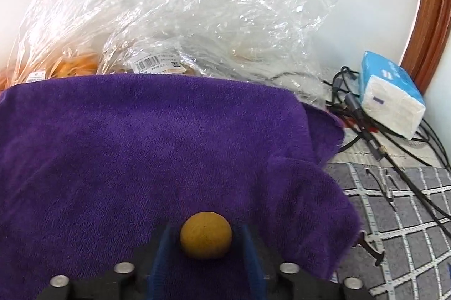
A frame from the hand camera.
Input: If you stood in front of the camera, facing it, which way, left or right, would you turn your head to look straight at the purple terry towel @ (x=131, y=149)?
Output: Right
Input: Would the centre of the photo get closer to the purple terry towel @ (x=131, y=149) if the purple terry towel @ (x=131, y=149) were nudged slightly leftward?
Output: No
